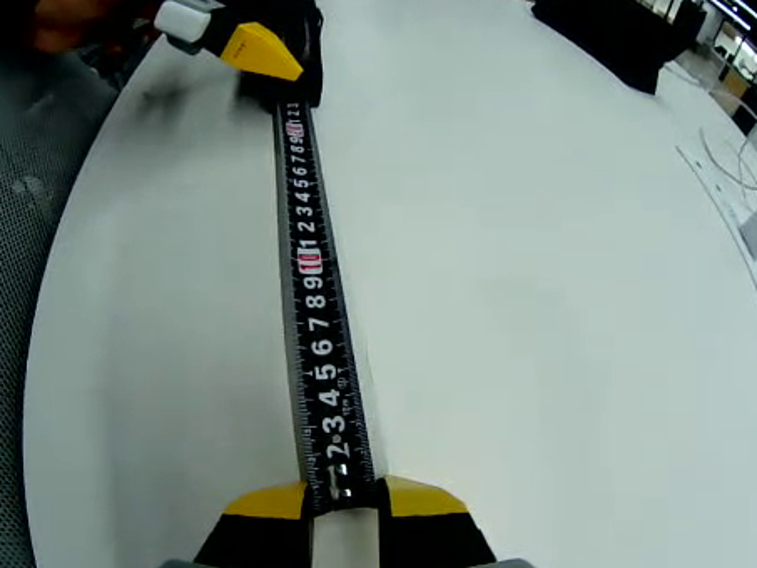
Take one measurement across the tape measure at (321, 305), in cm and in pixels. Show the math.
Actual size ≈ 2.4 cm
Edge pixels: (284, 311), (344, 302)
Size in the image = √((344 − 284)² + (311 − 302)²) = 61 px
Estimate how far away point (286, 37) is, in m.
0.17
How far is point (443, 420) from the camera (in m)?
0.13
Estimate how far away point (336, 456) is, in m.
0.12
